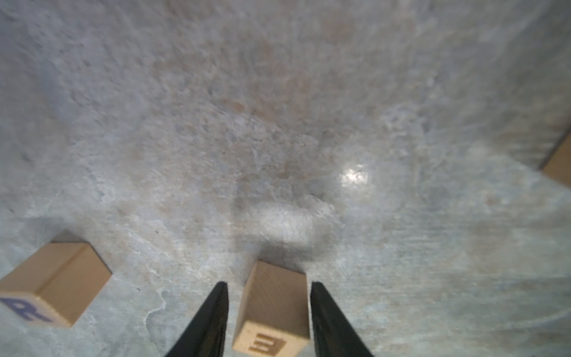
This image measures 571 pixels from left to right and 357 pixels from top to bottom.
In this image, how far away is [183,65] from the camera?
0.213ft

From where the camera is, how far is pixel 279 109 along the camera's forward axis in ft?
0.23

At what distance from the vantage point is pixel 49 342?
208 millimetres

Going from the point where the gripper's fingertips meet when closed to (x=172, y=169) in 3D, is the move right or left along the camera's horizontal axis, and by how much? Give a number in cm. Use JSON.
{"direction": "left", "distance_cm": 4.4}

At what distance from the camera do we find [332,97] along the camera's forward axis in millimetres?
66

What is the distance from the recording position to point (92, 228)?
0.362 feet

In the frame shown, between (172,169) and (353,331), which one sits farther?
(172,169)

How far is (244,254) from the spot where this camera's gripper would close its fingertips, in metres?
0.02

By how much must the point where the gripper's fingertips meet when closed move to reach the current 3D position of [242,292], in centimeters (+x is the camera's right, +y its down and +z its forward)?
(-2.0, 1.6, 3.1)

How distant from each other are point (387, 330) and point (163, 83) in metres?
0.18

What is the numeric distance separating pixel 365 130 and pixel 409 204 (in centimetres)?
3.8

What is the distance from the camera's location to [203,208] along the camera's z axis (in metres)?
0.10

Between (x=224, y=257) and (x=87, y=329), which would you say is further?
(x=87, y=329)

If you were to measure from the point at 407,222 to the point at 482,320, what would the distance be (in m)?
0.09

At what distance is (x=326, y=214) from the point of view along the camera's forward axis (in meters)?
0.09

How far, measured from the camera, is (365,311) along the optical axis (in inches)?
4.88

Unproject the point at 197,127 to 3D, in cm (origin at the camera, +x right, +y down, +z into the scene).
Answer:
(-2.9, -1.8, 7.5)

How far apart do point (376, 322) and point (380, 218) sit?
83mm

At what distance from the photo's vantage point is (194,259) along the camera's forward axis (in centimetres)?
11.5

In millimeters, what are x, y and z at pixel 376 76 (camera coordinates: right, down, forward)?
(32, -29, 61)

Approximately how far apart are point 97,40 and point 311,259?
119 mm

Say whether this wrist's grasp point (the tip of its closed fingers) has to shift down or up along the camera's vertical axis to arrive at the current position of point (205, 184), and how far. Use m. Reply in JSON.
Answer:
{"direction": "up", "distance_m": 0.048}

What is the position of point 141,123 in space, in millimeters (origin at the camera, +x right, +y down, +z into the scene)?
(-50, -20, 77)

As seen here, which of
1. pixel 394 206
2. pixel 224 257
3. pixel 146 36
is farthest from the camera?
pixel 224 257

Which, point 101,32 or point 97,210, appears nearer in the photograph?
point 101,32

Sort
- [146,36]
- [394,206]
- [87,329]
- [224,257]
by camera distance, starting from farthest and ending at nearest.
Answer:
[87,329] → [224,257] → [394,206] → [146,36]

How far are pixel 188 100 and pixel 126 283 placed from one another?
0.13 m
